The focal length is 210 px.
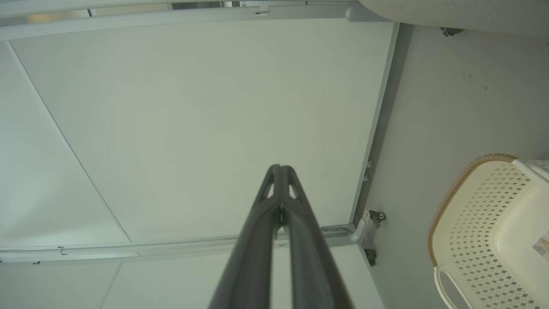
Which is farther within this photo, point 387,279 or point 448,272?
point 387,279

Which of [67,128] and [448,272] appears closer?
[448,272]

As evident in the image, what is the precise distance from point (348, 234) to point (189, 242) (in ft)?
2.687

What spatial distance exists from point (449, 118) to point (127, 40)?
0.953 metres

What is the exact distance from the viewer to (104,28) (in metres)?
0.602

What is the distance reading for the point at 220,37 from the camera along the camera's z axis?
0.636m

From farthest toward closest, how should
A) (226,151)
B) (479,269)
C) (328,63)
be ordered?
(226,151) → (328,63) → (479,269)

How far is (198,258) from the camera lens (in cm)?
101.6

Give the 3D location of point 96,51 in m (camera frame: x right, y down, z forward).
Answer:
(-0.548, -0.319, 0.630)

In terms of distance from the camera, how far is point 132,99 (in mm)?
714

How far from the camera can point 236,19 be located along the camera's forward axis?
2.010 ft

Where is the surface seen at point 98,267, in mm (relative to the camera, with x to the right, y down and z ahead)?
(-867, 560, 1008)

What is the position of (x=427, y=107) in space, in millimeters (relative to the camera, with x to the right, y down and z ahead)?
(468, -144, 627)

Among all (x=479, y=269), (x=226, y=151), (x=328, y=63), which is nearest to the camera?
(x=479, y=269)

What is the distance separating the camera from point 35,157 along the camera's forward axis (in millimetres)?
797

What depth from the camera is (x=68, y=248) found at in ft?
3.535

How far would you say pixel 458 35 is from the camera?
1.637 ft

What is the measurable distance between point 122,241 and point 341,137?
1.222m

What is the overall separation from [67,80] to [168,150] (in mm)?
385

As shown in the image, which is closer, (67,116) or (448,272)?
(448,272)

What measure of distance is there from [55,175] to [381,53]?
4.431 feet

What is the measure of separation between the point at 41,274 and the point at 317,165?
1.462 metres

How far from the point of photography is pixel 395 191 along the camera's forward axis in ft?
2.687
